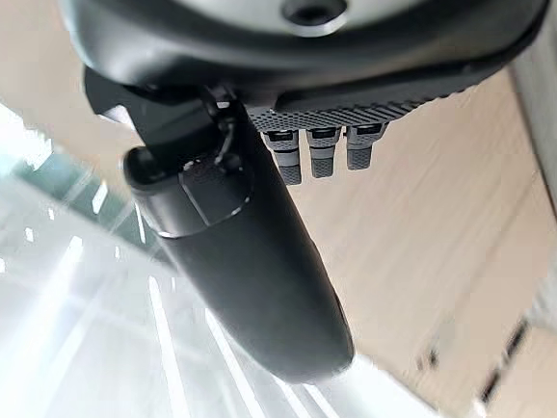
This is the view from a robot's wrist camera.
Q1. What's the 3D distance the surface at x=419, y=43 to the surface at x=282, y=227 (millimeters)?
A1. 45 mm

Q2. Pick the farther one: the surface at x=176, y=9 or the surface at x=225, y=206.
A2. the surface at x=225, y=206

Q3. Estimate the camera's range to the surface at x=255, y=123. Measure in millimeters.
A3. 83 mm

